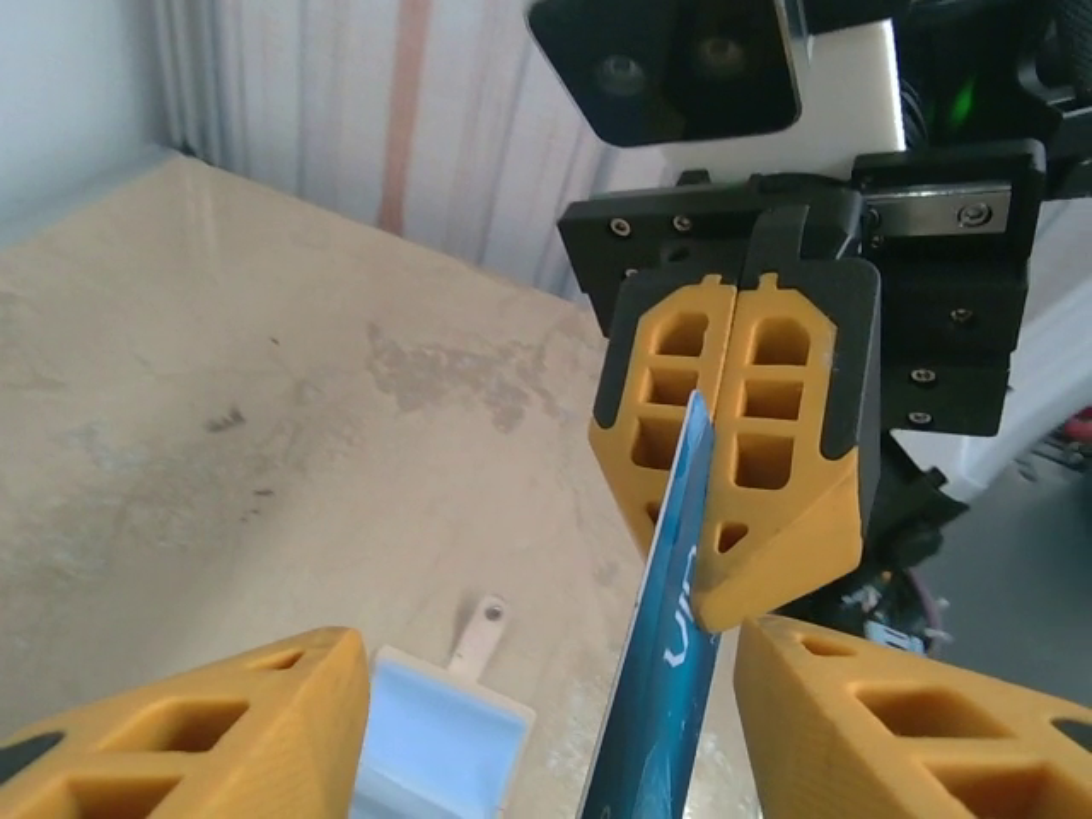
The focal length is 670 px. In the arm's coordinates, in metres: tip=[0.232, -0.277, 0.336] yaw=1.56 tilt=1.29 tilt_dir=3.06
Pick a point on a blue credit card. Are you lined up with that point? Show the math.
Blue credit card: at (642, 766)
Spot straight below the gripper: below the picture
Error right in the picture ≈ 0.020 m
Error up in the picture ≈ -0.009 m, after correcting for the viewing angle (in raw pixels, the point is above the landing spot)
Picture right, in the arm's axes = (cos(yaw), sin(yaw)) = (cos(1.56), sin(1.56)) = (0.011, 1.000)
Picture up, in the arm's axes = (-sin(yaw), cos(yaw)) = (-1.000, 0.011)
Move = error right × picture right + error up × picture up = 0.020 × (0.011, 1.000) + (-0.009) × (-1.000, 0.011) = (0.009, 0.020) m
New position = tip + move = (0.232, -0.277) + (0.009, 0.020) = (0.241, -0.257) m
Distance to move = √(0.009² + 0.020²) = 0.022 m
Lined up (within 0.02 m)? 0.022 ≥ 0.02, so no
